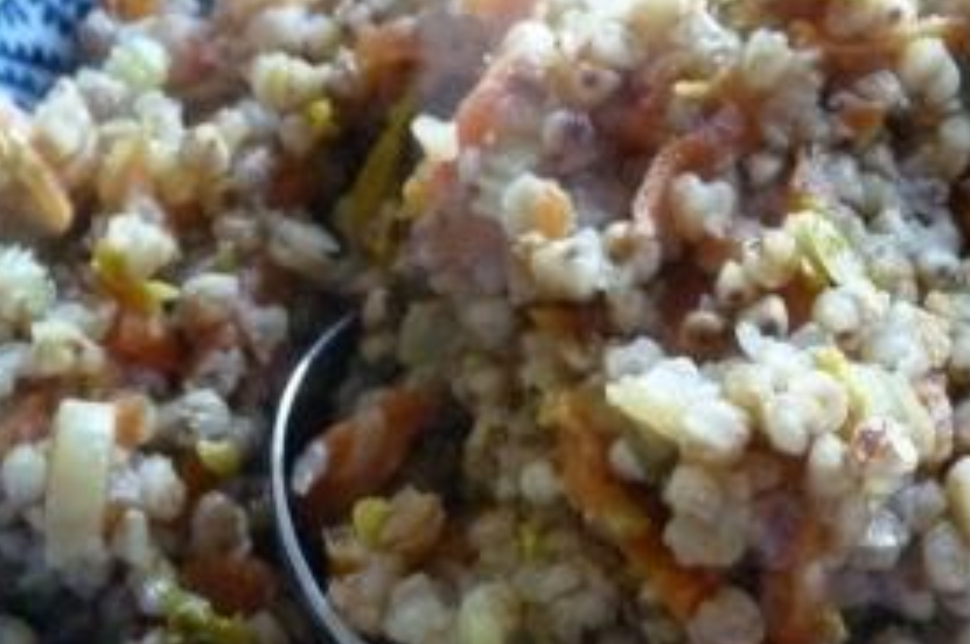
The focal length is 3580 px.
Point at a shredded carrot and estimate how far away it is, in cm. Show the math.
Pixel: (621, 516)
Endpoints: (551, 411), (691, 614)
Size in the image = √((691 − 551)² + (614 − 411)²) = 247 px
True size ≈ 2.3 cm
Depth = focal length × true size / size in the image = 3580 × 2.3 / 247 = 33.3 cm
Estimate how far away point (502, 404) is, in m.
0.34
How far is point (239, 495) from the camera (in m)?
0.35
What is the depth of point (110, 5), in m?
0.38
